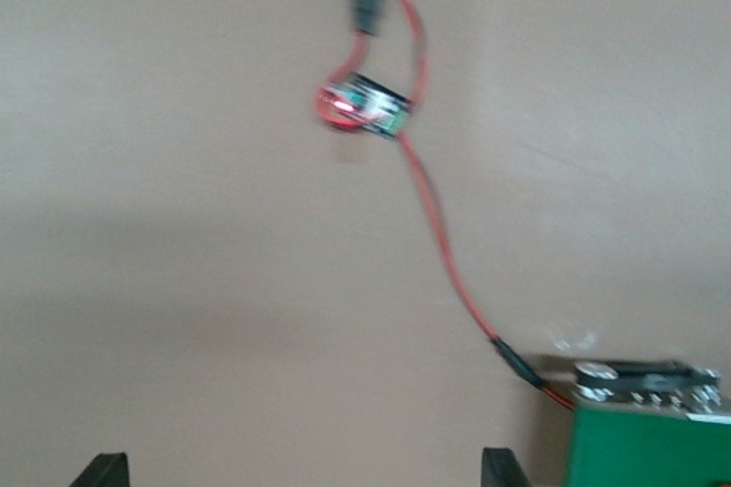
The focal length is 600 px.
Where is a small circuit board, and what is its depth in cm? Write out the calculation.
Location: (370, 102)
Edge pixels: (334, 86), (403, 123)
Apparent size = √((403 − 334)² + (123 − 86)²) = 78 px
Physical size ≈ 6.2 cm
Distance from the camera = focal length × physical size ÷ apparent size = 600 × 6.2 ÷ 78 = 47.7 cm
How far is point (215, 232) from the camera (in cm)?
49.5
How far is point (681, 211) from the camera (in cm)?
48.9
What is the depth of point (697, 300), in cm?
49.8
